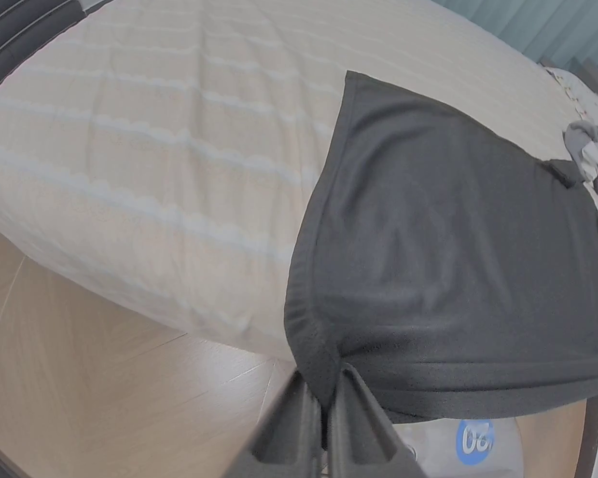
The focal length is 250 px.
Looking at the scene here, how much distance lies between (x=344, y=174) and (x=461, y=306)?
0.550ft

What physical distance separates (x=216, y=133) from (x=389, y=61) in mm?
341

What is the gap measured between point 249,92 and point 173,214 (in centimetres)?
17.4

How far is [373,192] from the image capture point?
23.6cm

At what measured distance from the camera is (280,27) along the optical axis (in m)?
0.35

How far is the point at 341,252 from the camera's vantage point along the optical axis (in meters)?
0.20

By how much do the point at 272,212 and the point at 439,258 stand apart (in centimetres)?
16.1

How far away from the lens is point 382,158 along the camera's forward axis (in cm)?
25.5

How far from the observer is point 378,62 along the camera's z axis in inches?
13.95

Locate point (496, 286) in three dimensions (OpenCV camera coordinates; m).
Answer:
(0.203, 0.050, 0.210)

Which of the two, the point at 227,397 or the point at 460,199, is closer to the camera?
the point at 460,199

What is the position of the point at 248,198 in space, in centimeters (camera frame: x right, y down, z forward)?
(-4.4, -3.5, 21.7)

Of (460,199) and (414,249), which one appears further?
(460,199)

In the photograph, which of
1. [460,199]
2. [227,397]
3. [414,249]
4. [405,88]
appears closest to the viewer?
[414,249]

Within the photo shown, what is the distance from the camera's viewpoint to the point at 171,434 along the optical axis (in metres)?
0.44

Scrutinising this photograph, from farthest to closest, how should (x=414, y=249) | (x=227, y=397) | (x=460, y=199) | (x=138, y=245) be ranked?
(x=227, y=397), (x=460, y=199), (x=414, y=249), (x=138, y=245)

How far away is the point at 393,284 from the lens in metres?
0.20

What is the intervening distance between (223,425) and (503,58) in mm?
1397

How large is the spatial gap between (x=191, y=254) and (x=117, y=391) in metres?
0.54

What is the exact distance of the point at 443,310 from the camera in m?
0.19

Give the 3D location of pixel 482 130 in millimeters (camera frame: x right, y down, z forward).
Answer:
(296, -179, 325)

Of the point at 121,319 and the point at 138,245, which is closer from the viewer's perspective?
the point at 138,245

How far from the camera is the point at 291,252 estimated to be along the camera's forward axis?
0.20 m
